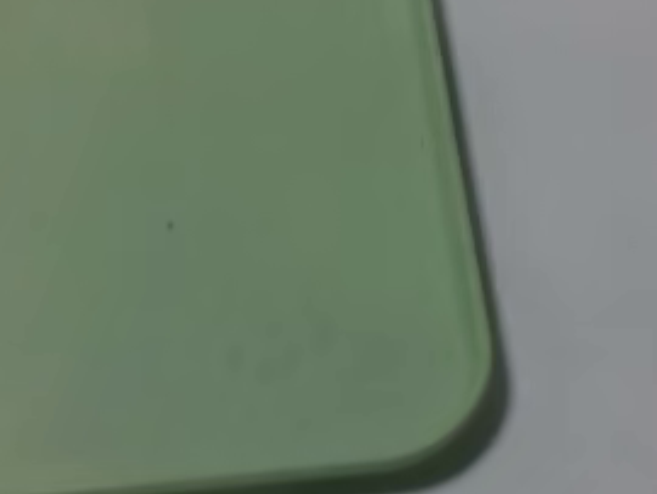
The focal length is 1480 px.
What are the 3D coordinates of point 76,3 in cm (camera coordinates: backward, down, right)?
(-47.9, -7.9, -8.1)

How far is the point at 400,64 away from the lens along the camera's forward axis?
461 millimetres

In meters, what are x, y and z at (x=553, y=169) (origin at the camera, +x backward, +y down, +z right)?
(-0.440, -0.023, 0.067)

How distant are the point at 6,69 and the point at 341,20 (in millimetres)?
107

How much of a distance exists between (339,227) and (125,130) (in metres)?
0.07

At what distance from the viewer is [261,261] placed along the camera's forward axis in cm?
42.3

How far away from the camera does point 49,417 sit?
0.40 metres

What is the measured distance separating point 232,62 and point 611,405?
0.526ft

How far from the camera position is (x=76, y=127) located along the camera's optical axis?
452mm

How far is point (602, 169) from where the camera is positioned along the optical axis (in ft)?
1.44

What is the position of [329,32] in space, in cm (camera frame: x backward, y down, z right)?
(-46.8, -6.8, 0.0)

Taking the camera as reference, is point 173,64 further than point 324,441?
Yes

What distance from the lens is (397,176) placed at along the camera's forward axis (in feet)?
1.44

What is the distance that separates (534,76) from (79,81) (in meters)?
0.14

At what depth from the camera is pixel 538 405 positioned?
398 mm

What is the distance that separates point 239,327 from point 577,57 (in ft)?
0.46

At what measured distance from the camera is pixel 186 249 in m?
0.43

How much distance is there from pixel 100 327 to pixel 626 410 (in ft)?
0.48

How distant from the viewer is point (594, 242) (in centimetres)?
42.5
